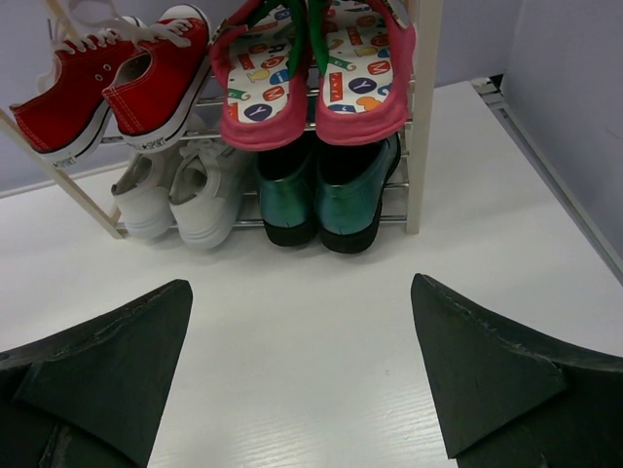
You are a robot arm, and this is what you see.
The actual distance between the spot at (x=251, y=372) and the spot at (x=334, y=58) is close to 35.3 centimeters.
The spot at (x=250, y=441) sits 40.4 centimeters from the camera.
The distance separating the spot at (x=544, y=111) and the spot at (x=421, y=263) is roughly 32.7 centimeters.
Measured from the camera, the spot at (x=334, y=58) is 37.7 centimeters away.
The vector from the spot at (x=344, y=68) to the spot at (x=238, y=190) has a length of 24.3 centimeters.
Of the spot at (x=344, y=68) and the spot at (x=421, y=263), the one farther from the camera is the spot at (x=421, y=263).
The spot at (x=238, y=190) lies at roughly 54.3 centimeters from the camera.
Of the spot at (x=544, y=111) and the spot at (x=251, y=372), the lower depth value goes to the spot at (x=251, y=372).
